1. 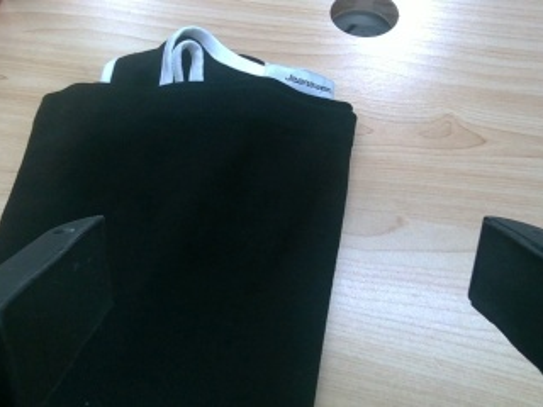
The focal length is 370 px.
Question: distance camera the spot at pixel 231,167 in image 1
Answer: Estimated at 18.8 centimeters.

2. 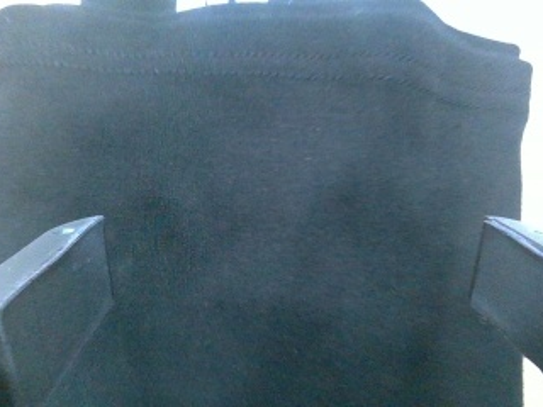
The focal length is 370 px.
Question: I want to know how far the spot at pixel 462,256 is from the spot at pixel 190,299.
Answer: 7.1 centimeters or so.

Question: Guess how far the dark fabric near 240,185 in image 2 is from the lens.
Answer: It's 9.3 centimeters away.

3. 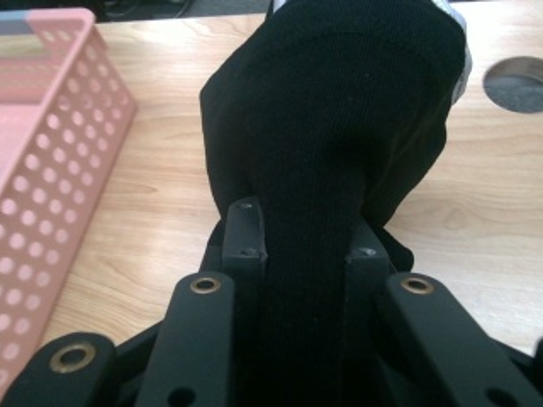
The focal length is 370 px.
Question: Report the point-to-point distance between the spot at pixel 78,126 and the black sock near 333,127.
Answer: Around 22.6 centimeters.

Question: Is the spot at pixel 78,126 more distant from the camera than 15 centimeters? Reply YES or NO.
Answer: YES

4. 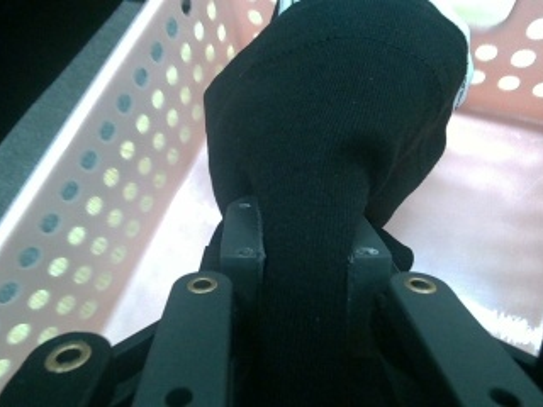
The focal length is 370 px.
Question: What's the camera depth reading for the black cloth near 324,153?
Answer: It's roughly 8.3 centimeters from the lens.

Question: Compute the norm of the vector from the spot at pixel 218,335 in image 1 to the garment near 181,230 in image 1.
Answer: I get 5.3 centimeters.

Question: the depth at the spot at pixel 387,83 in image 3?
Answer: I'd estimate 8.3 centimeters.

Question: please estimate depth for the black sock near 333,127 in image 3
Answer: It's about 8.0 centimeters away.

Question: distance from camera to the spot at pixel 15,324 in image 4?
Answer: Maybe 14.1 centimeters.

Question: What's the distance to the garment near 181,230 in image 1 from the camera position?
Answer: About 17.8 centimeters.

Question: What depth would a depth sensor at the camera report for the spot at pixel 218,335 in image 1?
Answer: I'd say 17.1 centimeters.

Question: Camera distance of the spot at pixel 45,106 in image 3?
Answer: 21.7 centimeters.

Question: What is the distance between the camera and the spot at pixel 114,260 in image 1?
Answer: Close to 18.1 centimeters.

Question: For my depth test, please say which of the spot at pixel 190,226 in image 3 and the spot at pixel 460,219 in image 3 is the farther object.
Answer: I'd go with the spot at pixel 190,226 in image 3.

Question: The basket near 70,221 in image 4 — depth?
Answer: 15.1 centimeters.

